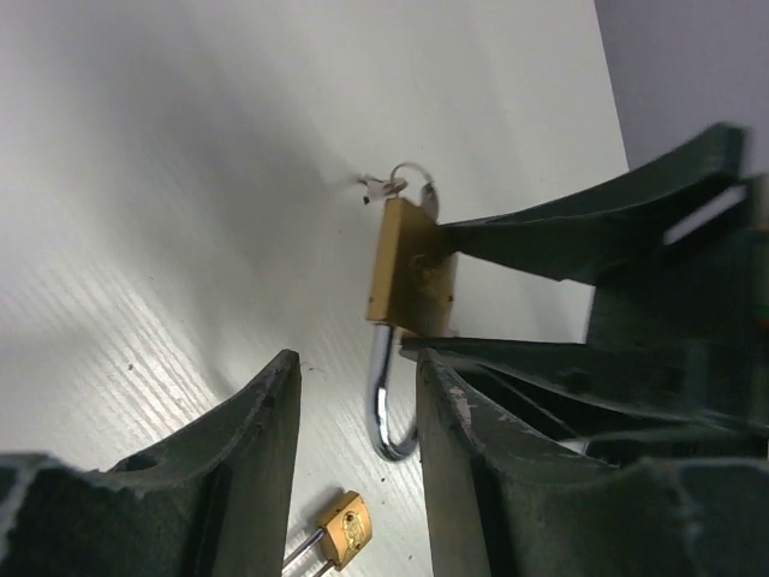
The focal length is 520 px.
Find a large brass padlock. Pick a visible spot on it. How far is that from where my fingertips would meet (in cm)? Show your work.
Where the fingertips would meet: pixel (356, 355), depth ≈ 14.9 cm
Large brass padlock: pixel (413, 269), depth ≈ 20.8 cm
Forward = object depth - fingertip depth = 20.8 - 14.9 = 5.9 cm
Right of the fingertips ≈ 2.2 cm
Down from the fingertips ≈ -2.7 cm
Straight-line distance = √(forward² + right² + down²) = √(5.9² + 2.2² + (-2.7)²) = 6.9 cm
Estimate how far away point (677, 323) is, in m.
0.17
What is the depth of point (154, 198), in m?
0.20
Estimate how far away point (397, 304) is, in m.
0.20
